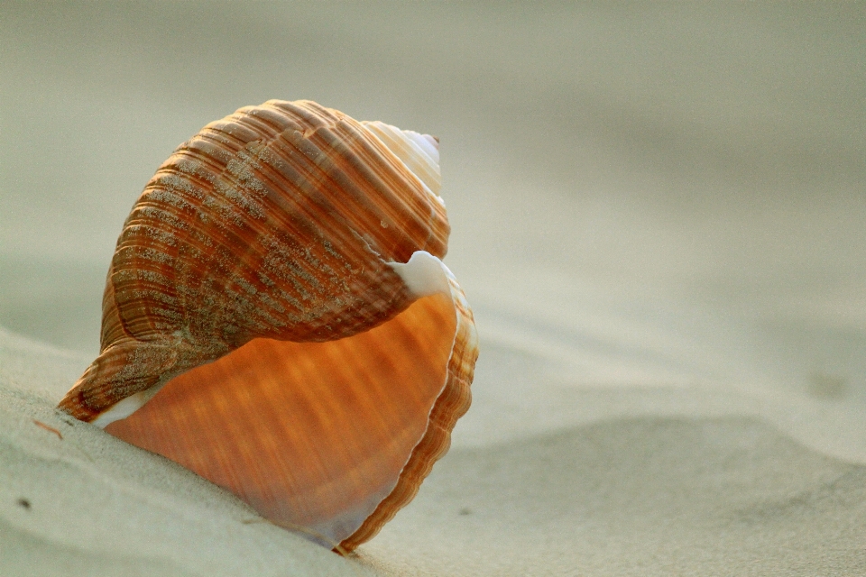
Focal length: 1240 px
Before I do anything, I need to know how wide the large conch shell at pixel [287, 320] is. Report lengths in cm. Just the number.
7.4
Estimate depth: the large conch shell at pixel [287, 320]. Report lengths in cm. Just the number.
24.8
